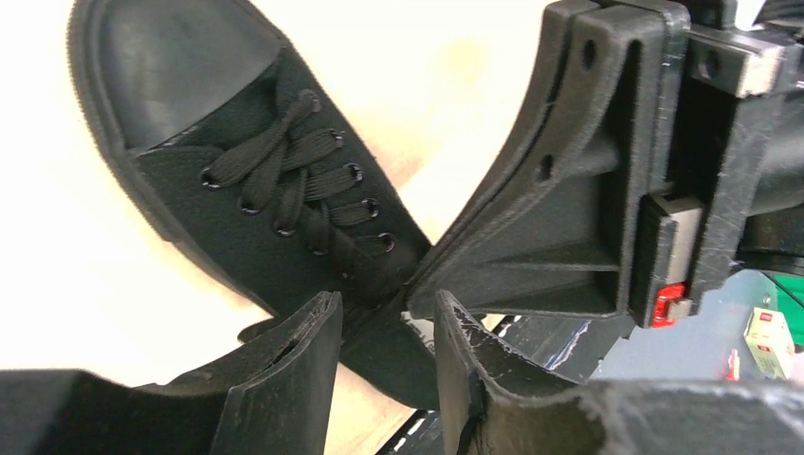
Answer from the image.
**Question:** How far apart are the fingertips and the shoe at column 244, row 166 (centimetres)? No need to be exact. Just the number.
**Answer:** 7

